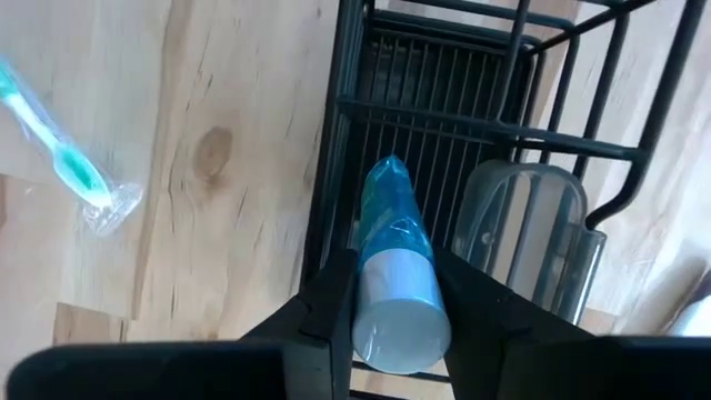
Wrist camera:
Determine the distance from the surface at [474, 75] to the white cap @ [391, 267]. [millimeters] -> About 119mm.
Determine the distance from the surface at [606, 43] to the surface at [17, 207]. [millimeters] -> About 300mm.
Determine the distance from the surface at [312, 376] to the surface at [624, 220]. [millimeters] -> About 196mm.
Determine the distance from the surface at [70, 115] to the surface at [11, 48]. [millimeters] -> About 37mm.
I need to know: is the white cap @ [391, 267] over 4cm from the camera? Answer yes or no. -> Yes.
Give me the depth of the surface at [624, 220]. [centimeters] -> About 18.2cm.
